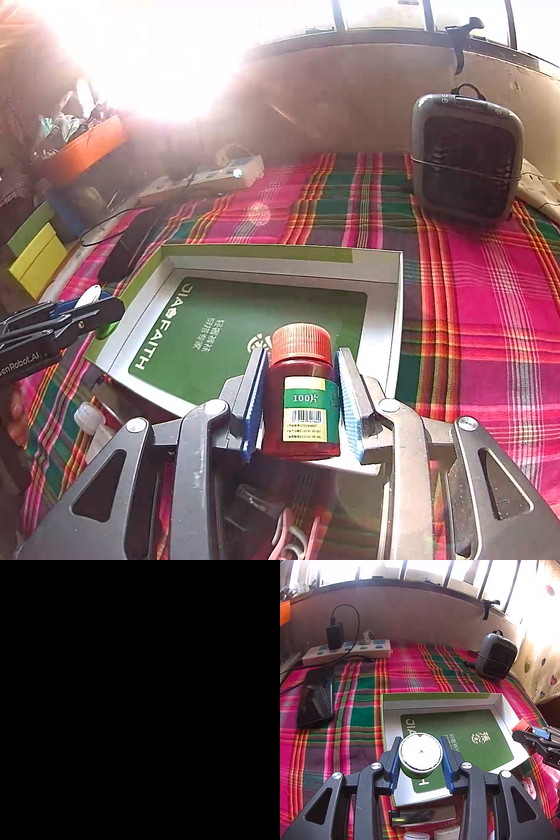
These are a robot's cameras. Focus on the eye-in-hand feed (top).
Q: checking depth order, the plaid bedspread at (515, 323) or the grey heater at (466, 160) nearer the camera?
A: I'd say the plaid bedspread.
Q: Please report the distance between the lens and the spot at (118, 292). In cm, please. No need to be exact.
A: Roughly 30 centimetres from the viewpoint.
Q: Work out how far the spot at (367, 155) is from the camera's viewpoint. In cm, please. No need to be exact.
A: 39 centimetres from the camera.
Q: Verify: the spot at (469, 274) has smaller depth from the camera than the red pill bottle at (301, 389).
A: no
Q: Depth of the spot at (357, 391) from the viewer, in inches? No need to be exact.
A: Depth: 3 inches.
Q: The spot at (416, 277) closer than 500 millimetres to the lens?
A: yes
